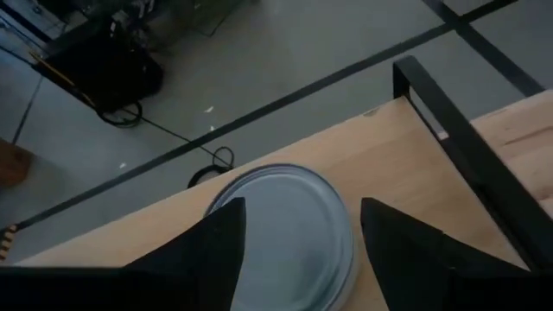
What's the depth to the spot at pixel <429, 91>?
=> about 0.150 meters
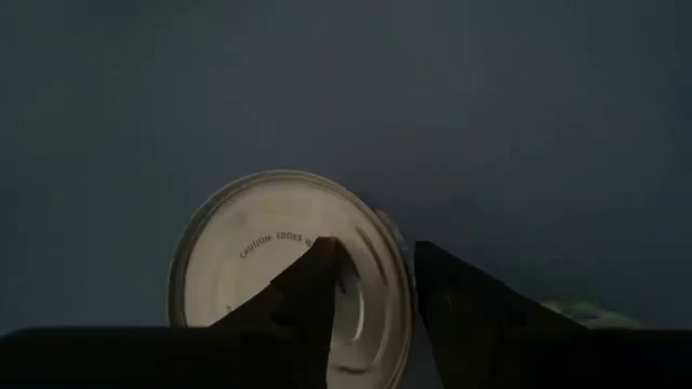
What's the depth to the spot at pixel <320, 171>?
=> about 0.136 meters
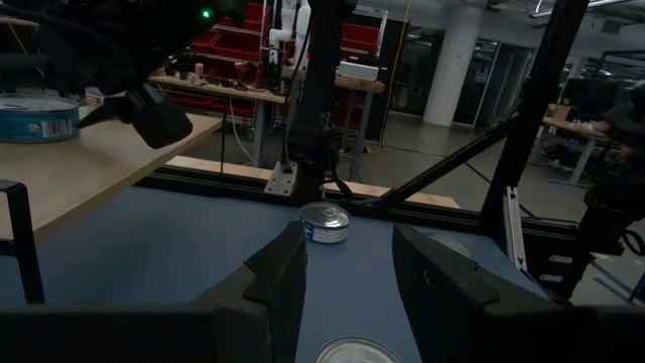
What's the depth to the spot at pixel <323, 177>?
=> about 0.623 meters
